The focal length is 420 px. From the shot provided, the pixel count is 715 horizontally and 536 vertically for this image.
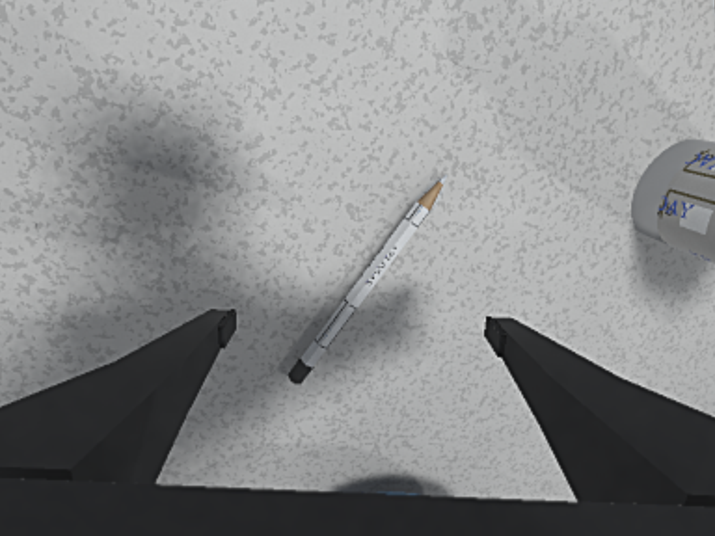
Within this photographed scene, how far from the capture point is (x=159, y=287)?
172mm

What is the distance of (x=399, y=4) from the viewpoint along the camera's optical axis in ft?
0.49

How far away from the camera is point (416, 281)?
0.682ft

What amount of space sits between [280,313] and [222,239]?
0.04 m

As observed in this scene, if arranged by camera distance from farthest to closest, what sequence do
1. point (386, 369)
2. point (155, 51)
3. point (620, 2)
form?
point (386, 369), point (620, 2), point (155, 51)

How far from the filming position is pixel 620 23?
0.586 ft

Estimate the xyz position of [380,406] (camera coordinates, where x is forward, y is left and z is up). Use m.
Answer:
(0.239, -0.013, -0.078)

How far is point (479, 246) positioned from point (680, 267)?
5.50 inches

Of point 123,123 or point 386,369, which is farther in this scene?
point 386,369

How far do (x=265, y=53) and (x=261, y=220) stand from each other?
6.4 centimetres

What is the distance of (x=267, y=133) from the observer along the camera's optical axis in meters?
0.16

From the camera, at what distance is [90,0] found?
0.12 meters

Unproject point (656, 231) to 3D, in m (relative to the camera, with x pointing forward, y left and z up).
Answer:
(0.219, -0.152, 0.019)

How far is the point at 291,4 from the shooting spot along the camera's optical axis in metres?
0.14

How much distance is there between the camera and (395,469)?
266 mm

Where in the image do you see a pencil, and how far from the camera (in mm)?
(365, 283), 191 mm

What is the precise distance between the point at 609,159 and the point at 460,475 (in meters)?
0.21

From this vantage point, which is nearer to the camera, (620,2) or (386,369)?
(620,2)
